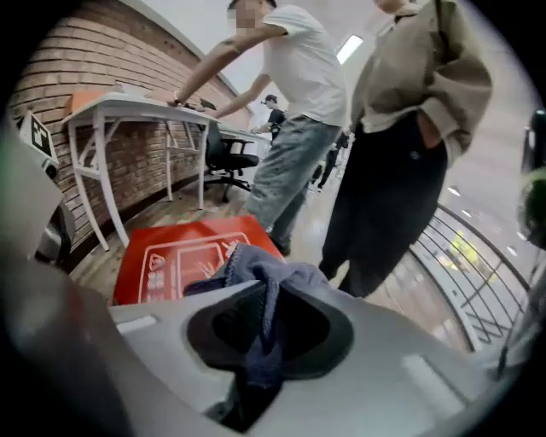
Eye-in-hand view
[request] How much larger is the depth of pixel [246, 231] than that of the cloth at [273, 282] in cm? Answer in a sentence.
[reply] How much farther pixel [246, 231] is than the cloth at [273, 282] from the camera: 8.7 centimeters.
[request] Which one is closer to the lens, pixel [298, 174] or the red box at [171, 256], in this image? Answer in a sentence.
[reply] The nearer to the camera, of pixel [298, 174] and the red box at [171, 256], is the red box at [171, 256].
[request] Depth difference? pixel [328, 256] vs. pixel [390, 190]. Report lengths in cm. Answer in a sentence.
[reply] The depth gap between pixel [390, 190] and the farther pixel [328, 256] is 34.7 centimeters.
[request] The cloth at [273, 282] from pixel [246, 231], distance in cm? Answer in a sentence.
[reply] The cloth at [273, 282] and pixel [246, 231] sit about 10.1 centimeters from each other.
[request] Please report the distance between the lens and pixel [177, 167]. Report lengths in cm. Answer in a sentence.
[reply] Pixel [177, 167] lies at roughly 122.9 centimeters from the camera.
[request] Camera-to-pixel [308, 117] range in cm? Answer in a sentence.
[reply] The distance between the lens and pixel [308, 117] is 42.7 centimeters.
